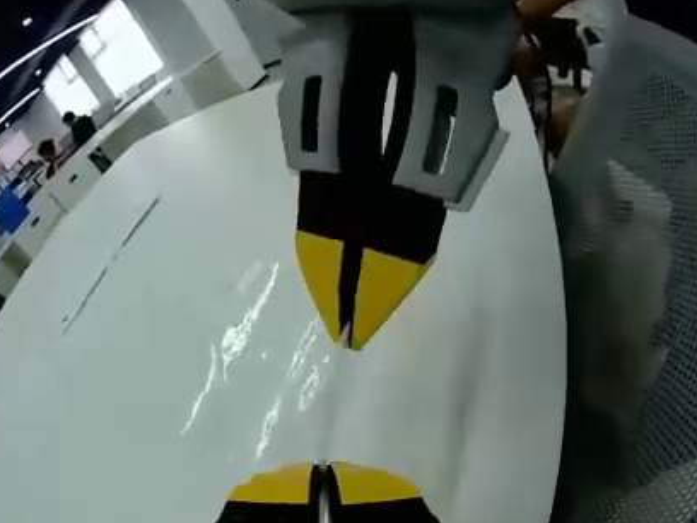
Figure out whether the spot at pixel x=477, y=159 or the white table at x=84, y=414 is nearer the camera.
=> spot at pixel x=477, y=159
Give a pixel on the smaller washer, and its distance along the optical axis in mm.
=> not in frame
